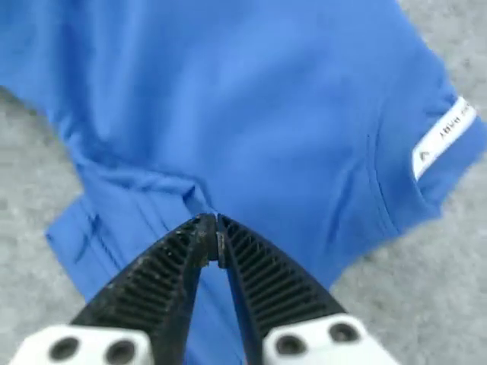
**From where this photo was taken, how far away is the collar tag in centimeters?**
18 centimeters

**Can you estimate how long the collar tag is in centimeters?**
5 centimeters

